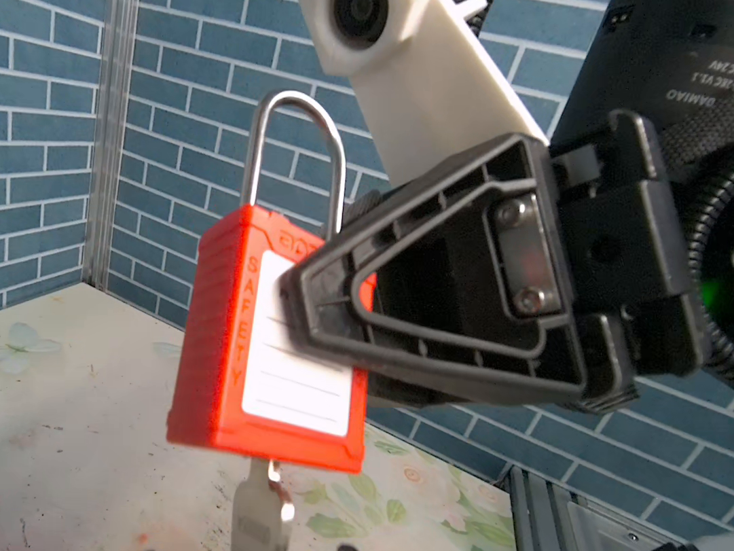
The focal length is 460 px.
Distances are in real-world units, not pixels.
[INFO] point [206, 103] to point [94, 102] dist: 18.6 cm
[INFO] point [553, 20] depth: 57.8 cm
[INFO] Euclidean distance point [553, 20] to point [324, 22]: 49.7 cm
[INFO] measured distance point [168, 250] to point [453, 168]: 69.6 cm
